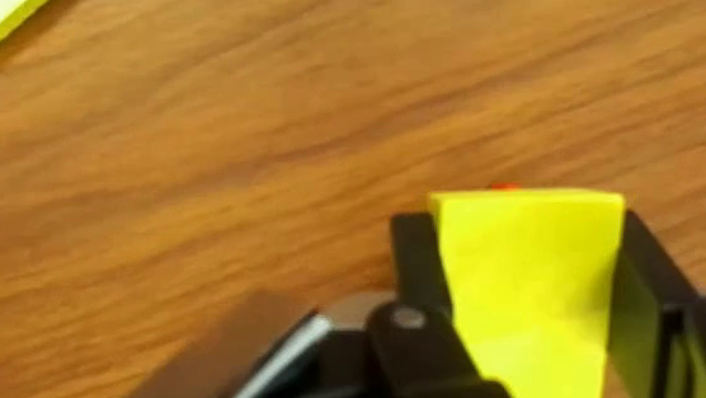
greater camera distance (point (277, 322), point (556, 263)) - point (556, 263)
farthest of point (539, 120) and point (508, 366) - point (539, 120)
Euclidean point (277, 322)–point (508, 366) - 5.3 cm
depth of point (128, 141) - 21.2 cm
